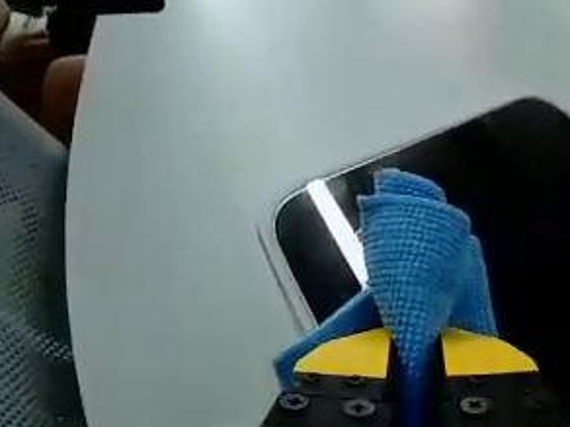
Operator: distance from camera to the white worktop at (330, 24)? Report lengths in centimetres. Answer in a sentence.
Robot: Along the camera's viewing axis, the white worktop at (330, 24) is 26.6 cm out.
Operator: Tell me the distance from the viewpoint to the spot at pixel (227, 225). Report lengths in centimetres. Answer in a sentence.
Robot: The depth of the spot at pixel (227, 225) is 17.9 cm.
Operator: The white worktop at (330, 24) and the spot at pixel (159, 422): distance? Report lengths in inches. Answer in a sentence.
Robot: The distance of the white worktop at (330, 24) from the spot at pixel (159, 422) is about 10.2 in.
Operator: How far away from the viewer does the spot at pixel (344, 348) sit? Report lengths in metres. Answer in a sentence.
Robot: From where the picture was taken, the spot at pixel (344, 348) is about 0.097 m away.
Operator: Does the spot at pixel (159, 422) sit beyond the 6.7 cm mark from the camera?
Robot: Yes.
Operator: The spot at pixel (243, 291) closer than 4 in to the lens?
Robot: No.
